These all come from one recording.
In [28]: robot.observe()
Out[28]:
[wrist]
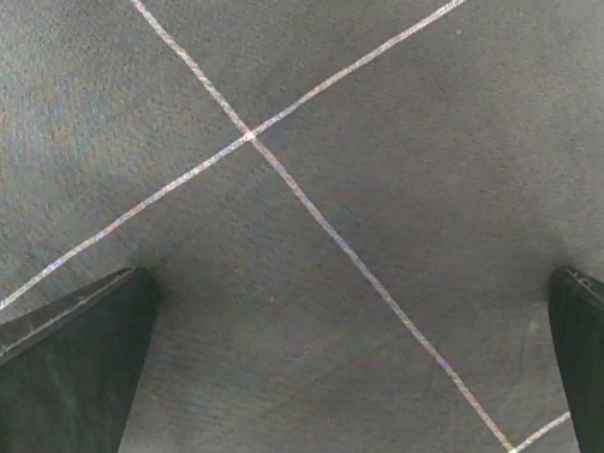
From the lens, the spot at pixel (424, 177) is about 14 cm away.
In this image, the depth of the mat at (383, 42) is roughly 14 cm.
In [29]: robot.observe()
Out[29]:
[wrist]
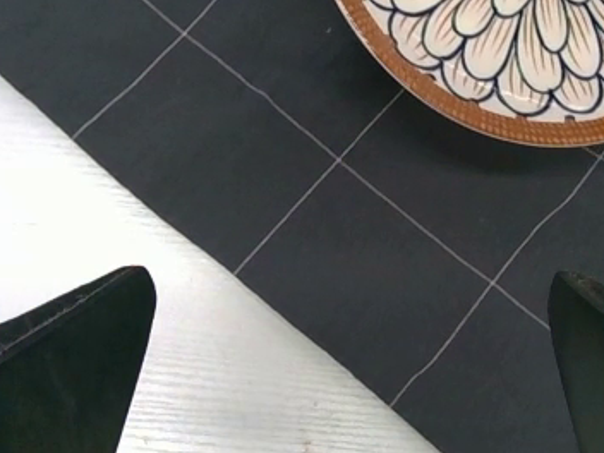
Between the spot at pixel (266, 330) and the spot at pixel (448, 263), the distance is 9 cm.
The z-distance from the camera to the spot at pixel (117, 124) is 32 cm.
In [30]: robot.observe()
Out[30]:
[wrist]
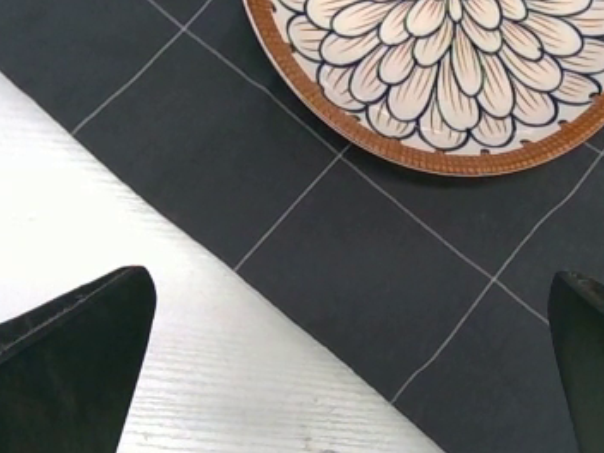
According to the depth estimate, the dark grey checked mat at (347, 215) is 32 cm from the camera.
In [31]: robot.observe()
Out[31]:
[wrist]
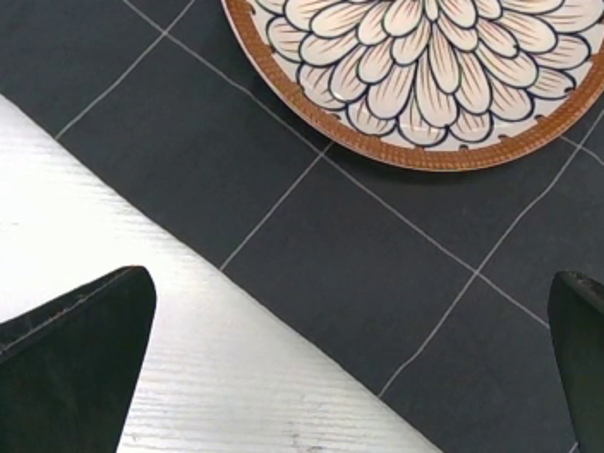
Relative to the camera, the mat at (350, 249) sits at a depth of 33 cm.
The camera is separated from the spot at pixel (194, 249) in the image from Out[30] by 32 cm.
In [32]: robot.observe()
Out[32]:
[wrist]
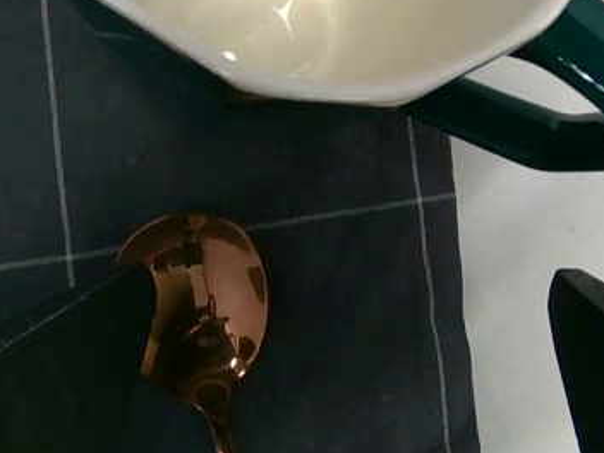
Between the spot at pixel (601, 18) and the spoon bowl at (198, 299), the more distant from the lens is the spoon bowl at (198, 299).
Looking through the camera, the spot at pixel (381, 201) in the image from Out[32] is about 19 cm away.
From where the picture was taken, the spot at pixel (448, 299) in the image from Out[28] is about 15 cm away.
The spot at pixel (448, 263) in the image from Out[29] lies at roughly 33 cm from the camera.
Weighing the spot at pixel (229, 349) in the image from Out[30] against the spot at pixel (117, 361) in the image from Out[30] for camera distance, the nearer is the spot at pixel (117, 361) in the image from Out[30].
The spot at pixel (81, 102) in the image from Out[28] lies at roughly 14 cm from the camera.
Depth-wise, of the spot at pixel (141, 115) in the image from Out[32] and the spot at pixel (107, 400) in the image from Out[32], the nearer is the spot at pixel (107, 400) in the image from Out[32].
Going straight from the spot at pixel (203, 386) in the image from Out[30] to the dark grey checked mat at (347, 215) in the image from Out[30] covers 11 cm.
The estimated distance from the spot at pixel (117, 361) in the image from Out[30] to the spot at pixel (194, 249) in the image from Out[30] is 19 cm.
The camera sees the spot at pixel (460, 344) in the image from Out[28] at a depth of 15 cm.
